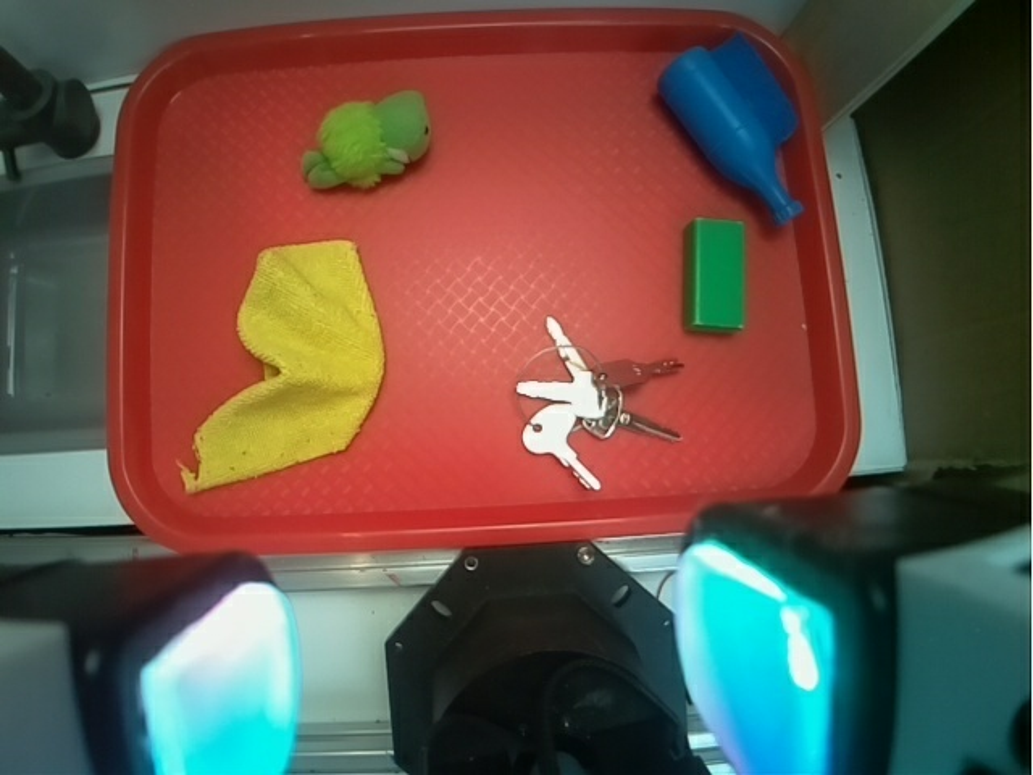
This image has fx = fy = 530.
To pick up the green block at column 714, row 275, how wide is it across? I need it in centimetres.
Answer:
3.3
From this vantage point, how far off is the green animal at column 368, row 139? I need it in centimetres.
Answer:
27.8
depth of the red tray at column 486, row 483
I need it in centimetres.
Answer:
29.0
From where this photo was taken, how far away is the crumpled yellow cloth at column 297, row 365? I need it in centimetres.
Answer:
26.9
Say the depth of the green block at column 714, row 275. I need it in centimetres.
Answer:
29.2
